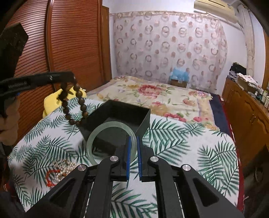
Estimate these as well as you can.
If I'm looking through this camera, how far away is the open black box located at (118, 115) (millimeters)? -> Maybe 303 mm.
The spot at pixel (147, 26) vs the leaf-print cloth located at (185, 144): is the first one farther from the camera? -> Yes.
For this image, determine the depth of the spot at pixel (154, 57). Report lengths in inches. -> That's 69.9 in.
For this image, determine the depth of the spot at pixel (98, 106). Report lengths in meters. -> About 0.367 m from the camera.
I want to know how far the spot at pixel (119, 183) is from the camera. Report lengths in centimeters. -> I'd say 15.9 cm.
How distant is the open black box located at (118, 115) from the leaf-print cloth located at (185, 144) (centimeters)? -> Close to 20.2 cm.
